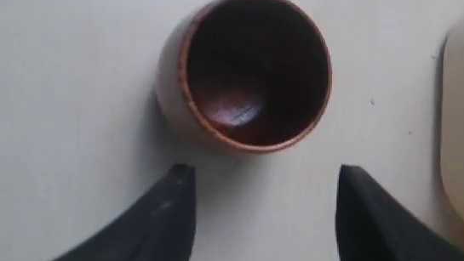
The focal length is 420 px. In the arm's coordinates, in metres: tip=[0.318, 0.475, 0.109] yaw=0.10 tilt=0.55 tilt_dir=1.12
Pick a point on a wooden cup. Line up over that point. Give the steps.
Wooden cup: pixel (244, 77)
Going straight down, the gripper lands at: (199, 160)
Error right in the picture ≈ 0.022 m
Error up in the picture ≈ 0.046 m
Picture right, in the arm's axes = (cos(yaw), sin(yaw)) = (cos(0.10), sin(0.10)) = (0.995, 0.100)
Picture up, in the arm's axes = (-sin(yaw), cos(yaw)) = (-0.100, 0.995)
Move = error right × picture right + error up × picture up = 0.022 × (0.995, 0.100) + 0.046 × (-0.100, 0.995) = (0.017, 0.048) m
Goal = tip + move = (0.318, 0.475) + (0.017, 0.048) = (0.335, 0.523) m
Length of the move = √(0.017² + 0.048²) = 0.051 m
Already lined up (within 0.02 m)? 0.051 ≥ 0.02, so no
